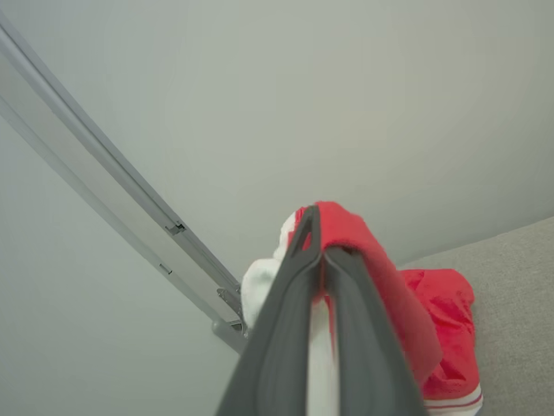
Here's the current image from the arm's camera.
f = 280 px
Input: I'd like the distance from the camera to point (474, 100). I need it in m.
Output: 0.505 m
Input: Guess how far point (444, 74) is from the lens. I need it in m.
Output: 0.495 m
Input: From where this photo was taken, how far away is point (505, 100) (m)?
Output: 0.492 m
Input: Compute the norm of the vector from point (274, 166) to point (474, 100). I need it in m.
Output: 0.441 m
